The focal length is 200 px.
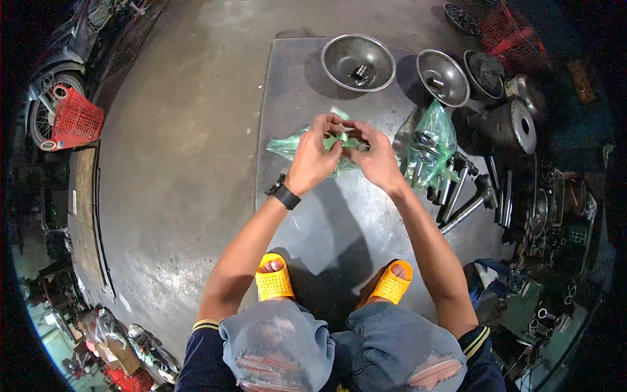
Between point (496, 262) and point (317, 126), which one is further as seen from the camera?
point (496, 262)

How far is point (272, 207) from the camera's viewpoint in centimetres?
28.9

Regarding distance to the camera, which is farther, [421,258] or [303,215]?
[303,215]

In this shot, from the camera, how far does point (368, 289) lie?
517 millimetres

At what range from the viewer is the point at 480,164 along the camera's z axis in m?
0.533

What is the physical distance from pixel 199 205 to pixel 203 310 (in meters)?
0.377

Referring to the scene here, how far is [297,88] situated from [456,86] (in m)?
0.502

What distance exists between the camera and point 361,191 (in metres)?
0.512

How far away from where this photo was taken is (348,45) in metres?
0.450

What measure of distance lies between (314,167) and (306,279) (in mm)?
348

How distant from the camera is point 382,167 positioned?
0.989 feet

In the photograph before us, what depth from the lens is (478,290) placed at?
0.498 m

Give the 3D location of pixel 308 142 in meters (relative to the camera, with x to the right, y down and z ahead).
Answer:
(-0.012, -0.079, 0.287)

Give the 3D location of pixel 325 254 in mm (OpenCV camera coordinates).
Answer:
(23, 151, 513)

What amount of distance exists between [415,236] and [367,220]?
0.682 feet

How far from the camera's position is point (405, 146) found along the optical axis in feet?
1.635

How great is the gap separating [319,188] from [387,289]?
1.069 ft

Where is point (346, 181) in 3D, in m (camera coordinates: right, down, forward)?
(0.075, -0.041, 0.506)

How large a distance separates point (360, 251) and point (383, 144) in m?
0.309

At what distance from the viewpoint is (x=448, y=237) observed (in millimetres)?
504
